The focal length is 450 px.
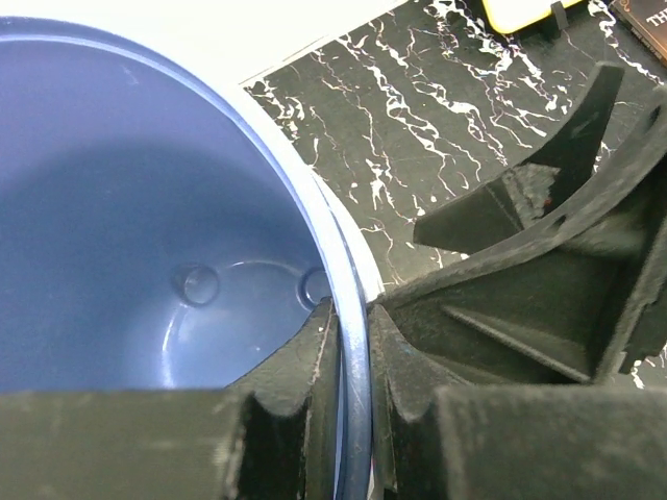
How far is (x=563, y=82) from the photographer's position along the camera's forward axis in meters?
0.512

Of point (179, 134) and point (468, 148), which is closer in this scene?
point (179, 134)

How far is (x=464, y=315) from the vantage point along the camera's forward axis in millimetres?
141

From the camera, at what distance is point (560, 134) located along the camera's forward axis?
0.199 metres

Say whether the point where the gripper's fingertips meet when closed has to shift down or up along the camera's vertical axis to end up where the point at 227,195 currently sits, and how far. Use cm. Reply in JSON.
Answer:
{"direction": "up", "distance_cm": 4.8}

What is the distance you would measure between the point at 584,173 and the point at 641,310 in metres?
0.113

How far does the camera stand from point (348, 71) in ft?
1.849

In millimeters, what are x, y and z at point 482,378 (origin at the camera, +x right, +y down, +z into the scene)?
(50, 43, 147)

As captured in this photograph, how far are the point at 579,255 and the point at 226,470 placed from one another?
0.372 feet

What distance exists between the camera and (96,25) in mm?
152

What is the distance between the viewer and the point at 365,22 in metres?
0.582

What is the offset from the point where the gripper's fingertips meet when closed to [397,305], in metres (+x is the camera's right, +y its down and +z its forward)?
(0.015, -0.001, 0.002)

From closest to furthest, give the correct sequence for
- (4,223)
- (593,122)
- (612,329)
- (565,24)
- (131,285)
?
(612,329) < (593,122) < (4,223) < (131,285) < (565,24)

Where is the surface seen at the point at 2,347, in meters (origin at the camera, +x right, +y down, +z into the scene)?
(-0.168, 0.050, 0.237)

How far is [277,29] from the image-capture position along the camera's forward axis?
560 millimetres

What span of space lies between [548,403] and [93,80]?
0.643ft

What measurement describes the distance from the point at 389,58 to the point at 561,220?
50.0cm

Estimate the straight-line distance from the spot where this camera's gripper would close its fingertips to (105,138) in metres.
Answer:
0.139

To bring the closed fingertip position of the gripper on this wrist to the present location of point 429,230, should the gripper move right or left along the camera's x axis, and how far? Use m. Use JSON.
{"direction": "right", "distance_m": 0.045}

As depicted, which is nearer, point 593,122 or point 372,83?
point 593,122

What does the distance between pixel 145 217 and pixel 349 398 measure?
17.5 centimetres

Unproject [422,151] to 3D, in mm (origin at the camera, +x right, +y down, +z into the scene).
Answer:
(103, -113, 514)

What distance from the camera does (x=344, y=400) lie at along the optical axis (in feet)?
0.363

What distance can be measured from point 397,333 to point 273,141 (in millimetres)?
69

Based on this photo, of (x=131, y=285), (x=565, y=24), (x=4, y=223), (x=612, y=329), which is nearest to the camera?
(x=612, y=329)

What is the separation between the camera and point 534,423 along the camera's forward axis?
1.24 inches
